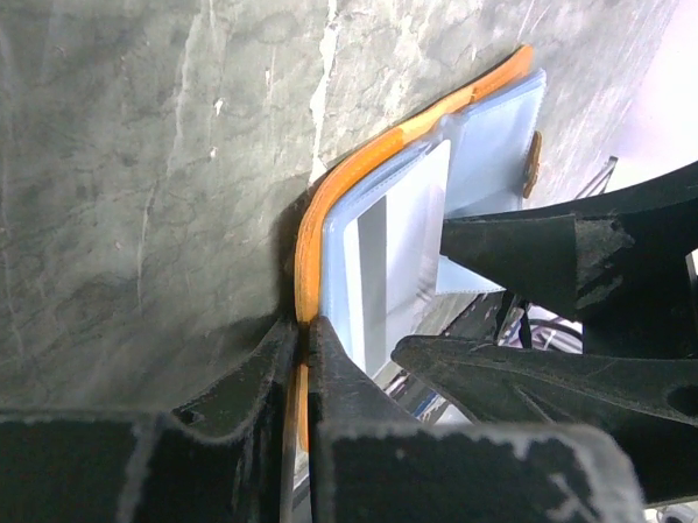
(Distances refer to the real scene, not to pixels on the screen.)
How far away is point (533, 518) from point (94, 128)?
0.252ft

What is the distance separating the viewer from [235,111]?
98 mm

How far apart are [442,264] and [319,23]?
0.421 feet

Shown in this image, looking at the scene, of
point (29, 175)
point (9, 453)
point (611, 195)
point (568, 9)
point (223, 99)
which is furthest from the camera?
point (568, 9)

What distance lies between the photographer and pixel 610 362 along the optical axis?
13.8cm

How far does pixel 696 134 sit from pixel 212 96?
709mm

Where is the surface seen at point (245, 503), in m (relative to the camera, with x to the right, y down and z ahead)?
(-0.011, 0.027, 0.054)

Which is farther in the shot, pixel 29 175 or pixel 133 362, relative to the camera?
pixel 133 362

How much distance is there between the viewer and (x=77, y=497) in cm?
3.0

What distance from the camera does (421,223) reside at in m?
0.172

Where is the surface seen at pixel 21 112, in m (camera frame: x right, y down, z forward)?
(-0.045, -0.020, 0.066)

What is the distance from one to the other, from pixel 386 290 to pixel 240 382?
85 mm

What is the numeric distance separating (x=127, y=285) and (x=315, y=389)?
4.1 centimetres

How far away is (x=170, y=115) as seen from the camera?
0.086 metres

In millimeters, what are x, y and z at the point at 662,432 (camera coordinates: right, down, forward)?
(89, 49, 145)

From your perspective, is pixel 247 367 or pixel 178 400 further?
pixel 178 400

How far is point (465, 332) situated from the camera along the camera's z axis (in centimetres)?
36.4

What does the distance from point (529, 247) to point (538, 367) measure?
0.063 m

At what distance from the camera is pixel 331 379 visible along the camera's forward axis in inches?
3.70

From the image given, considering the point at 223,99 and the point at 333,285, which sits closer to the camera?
the point at 223,99

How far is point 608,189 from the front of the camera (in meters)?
0.712

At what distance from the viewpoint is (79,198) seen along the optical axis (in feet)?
0.258

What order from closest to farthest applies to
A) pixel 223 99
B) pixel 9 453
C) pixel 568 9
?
pixel 9 453 < pixel 223 99 < pixel 568 9
